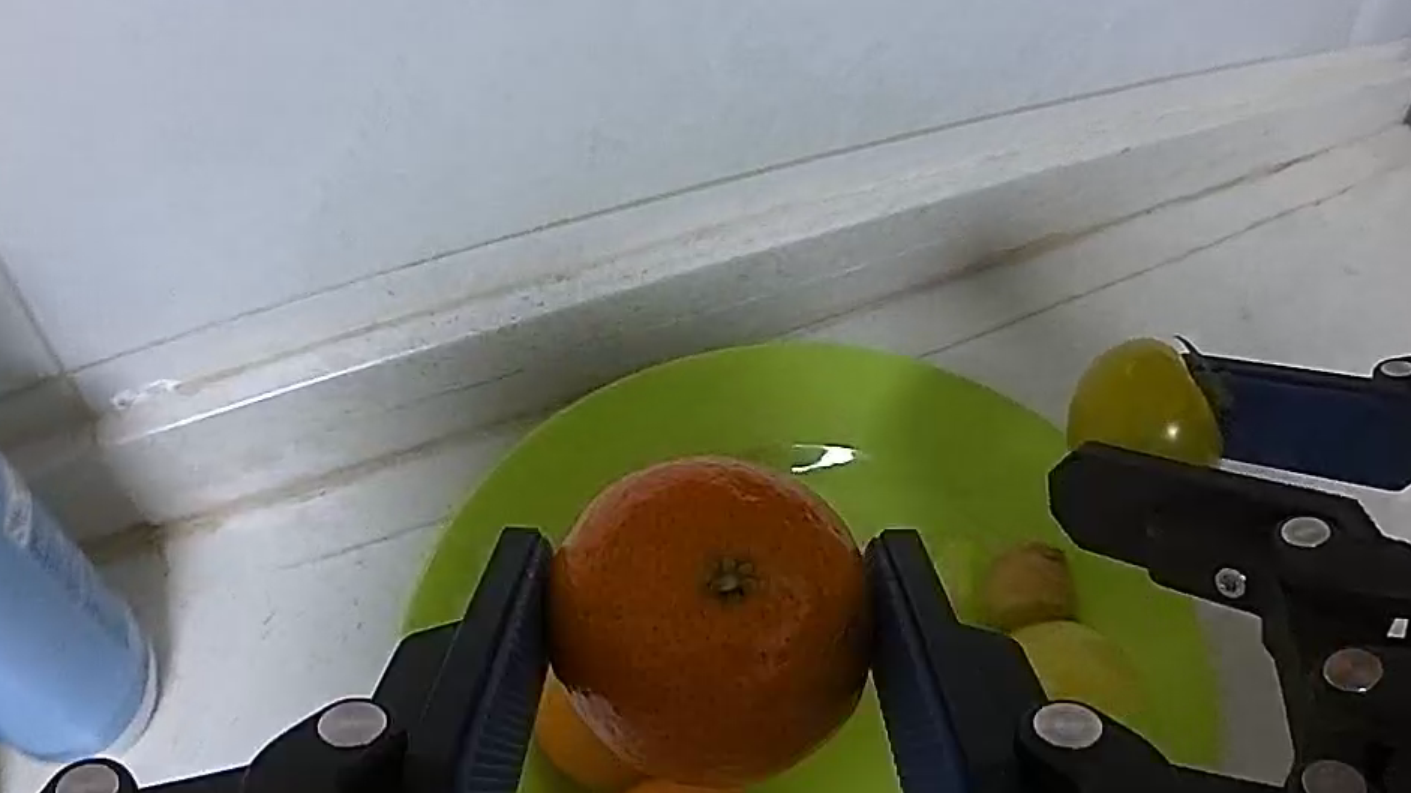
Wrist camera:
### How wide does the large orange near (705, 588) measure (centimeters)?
3.7 centimeters

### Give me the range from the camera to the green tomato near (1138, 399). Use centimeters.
13.8 centimeters

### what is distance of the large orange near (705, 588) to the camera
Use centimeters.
9.8 centimeters

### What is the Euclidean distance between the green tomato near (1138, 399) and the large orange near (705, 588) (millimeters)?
82 millimeters

